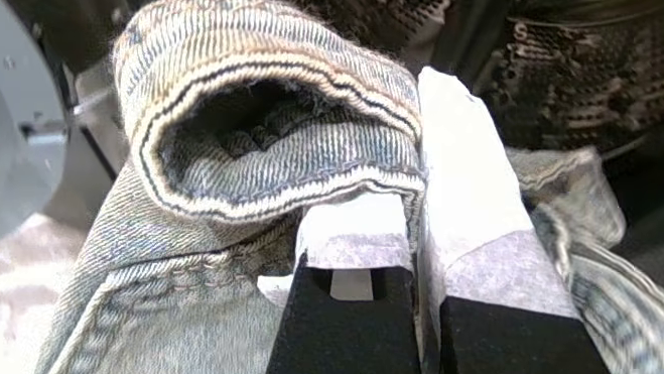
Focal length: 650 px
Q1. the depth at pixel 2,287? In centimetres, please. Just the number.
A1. 103.9

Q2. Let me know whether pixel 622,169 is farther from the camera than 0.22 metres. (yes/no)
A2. yes

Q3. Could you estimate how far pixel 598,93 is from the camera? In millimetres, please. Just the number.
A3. 752

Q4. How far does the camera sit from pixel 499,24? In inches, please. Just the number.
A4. 35.2

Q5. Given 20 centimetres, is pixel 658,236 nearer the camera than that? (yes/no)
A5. no

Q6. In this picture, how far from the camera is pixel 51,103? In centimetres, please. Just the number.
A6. 51.4

